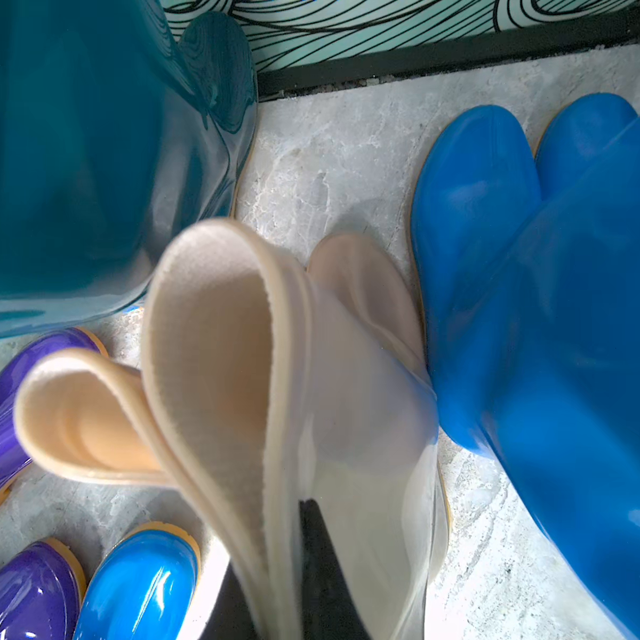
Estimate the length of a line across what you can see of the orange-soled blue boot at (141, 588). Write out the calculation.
Real size ≈ 7.8 cm
Edges: (96, 574), (189, 604)
Size in the image = √((189 − 96)² + (604 − 574)²) = 98 px
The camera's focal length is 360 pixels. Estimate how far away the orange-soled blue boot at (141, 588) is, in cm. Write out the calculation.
Distance = focal length × real size / size in the image = 360 × 7.8 / 98 = 28.7 cm
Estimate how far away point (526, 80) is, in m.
0.31
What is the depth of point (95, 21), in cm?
11.9
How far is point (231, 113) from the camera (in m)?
0.28
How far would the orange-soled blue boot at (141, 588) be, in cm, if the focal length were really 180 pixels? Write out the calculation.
Distance = focal length × real size / size in the image = 180 × 7.8 / 98 = 14.3 cm
